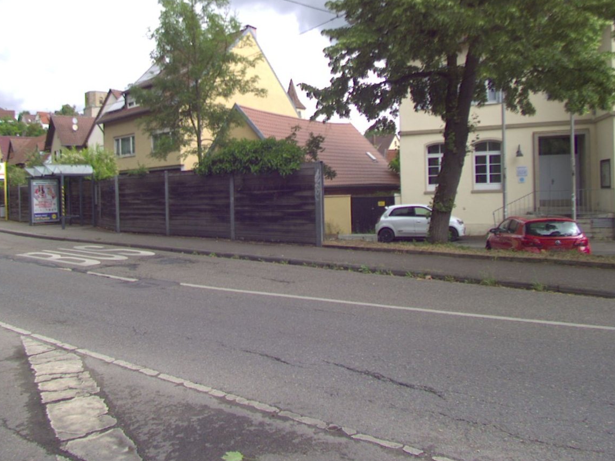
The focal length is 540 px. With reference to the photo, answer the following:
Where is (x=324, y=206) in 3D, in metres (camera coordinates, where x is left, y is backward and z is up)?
(-0.38, -13.49, 0.60)

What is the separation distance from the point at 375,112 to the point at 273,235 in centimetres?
431

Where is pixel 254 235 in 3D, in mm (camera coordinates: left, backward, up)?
(1485, -14788, -124)

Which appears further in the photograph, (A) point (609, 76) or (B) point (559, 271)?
(A) point (609, 76)

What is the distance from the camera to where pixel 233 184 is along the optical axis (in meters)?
15.2

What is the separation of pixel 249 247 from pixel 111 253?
12.5 feet

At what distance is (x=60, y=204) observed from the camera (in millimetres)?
25407

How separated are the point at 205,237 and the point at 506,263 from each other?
28.3 ft

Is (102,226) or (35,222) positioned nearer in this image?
(102,226)

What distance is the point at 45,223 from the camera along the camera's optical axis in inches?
977

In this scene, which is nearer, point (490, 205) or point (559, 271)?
point (559, 271)

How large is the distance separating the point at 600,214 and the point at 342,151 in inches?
640

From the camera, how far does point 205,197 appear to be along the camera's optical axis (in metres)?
15.9

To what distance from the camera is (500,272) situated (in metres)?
9.32

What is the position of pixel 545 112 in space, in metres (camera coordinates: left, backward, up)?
(-9.84, -24.05, 4.90)

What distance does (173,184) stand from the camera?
16823mm

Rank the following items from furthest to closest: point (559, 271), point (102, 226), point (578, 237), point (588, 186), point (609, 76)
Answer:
point (588, 186)
point (102, 226)
point (578, 237)
point (609, 76)
point (559, 271)

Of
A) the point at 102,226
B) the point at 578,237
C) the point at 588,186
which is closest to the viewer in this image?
the point at 578,237

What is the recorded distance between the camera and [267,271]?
35.0 ft

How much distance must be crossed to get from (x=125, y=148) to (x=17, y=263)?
2517 cm

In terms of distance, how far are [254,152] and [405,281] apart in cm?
640

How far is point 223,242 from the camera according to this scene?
1534 centimetres

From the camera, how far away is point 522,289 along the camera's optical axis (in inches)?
338
